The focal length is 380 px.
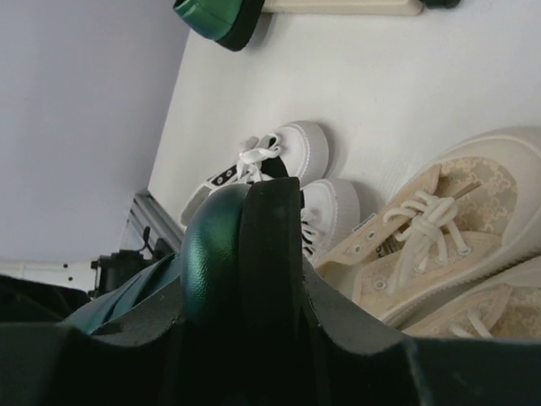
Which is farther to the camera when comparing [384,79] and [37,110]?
[37,110]

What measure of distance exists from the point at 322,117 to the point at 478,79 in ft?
0.589

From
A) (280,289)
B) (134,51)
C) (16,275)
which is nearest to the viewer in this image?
(280,289)

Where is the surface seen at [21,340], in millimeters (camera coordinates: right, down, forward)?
(-23, 12, 33)

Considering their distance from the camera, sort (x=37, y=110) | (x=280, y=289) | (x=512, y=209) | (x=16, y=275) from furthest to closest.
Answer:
(x=37, y=110) > (x=16, y=275) > (x=512, y=209) > (x=280, y=289)

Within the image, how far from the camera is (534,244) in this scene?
0.253m

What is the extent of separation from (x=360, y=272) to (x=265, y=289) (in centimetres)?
22.3

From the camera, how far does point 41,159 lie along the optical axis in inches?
30.35

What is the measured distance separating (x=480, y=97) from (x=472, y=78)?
0.020 m

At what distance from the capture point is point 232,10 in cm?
51.5

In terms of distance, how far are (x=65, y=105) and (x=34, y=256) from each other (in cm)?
35.8

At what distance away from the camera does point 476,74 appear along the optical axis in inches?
12.71

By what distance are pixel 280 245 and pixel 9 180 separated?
2.840 feet

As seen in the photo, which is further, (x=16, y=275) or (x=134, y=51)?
(x=134, y=51)

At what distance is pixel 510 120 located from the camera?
0.299 meters

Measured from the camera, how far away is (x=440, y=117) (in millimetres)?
344

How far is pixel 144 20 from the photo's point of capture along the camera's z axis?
779mm

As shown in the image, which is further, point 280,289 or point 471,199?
point 471,199

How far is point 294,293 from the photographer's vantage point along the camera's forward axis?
0.264ft

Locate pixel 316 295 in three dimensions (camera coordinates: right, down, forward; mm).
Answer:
(12, 23, 95)

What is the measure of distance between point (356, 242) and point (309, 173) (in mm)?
137

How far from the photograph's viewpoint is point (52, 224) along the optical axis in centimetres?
83.8

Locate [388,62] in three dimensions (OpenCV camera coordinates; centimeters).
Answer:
(12.4, -14.7, 39.3)
